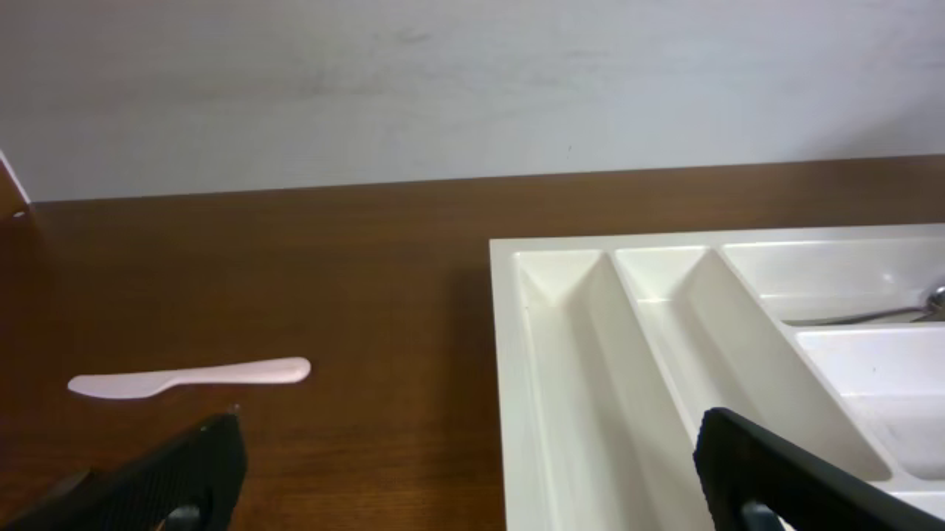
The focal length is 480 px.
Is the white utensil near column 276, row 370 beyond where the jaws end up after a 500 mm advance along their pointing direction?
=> Nope.
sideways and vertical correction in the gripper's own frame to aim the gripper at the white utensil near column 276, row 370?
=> Left by 141 mm, then down by 144 mm.
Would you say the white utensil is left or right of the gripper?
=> Left.
